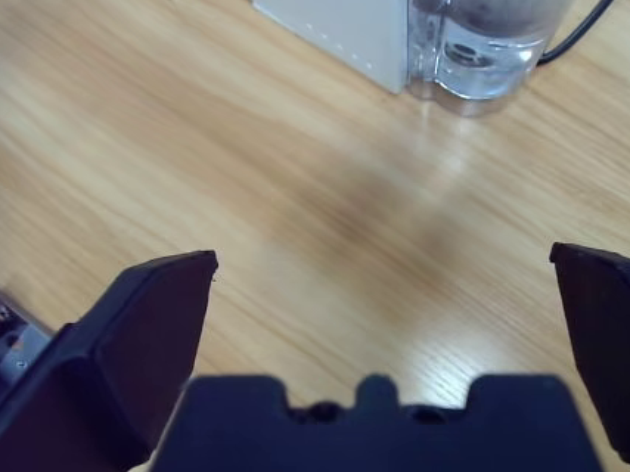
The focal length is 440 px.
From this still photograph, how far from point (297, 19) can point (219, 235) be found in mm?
152

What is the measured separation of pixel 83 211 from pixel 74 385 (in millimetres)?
292

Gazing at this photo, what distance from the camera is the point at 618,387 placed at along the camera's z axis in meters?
0.078

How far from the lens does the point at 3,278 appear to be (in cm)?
34.4

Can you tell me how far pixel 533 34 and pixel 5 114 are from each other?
1.204 ft

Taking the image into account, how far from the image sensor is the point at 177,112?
1.107 ft

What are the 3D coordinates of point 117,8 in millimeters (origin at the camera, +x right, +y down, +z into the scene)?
(-143, -166, 361)

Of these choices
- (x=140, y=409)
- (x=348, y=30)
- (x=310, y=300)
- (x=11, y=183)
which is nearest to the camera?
(x=140, y=409)

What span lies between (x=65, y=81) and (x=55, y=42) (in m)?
0.034

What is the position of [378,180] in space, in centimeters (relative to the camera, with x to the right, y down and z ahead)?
(4.3, -3.8, 30.0)

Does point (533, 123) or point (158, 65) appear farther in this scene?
point (158, 65)

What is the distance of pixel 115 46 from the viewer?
0.356 meters

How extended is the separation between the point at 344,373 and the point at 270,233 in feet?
0.353

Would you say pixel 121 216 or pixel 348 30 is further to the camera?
pixel 121 216

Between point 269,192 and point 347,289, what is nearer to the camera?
point 347,289

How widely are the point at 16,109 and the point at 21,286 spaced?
5.18 inches

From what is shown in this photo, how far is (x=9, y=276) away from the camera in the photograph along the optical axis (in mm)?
343

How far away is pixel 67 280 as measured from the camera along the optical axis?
0.333 m

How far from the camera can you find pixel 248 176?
319 millimetres

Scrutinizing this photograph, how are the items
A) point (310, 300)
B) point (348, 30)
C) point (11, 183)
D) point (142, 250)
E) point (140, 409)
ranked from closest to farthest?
point (140, 409)
point (348, 30)
point (310, 300)
point (142, 250)
point (11, 183)

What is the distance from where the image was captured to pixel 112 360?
3.21 inches

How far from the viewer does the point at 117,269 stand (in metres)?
0.327

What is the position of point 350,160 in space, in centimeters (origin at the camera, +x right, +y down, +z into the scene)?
(2.5, -5.2, 30.6)
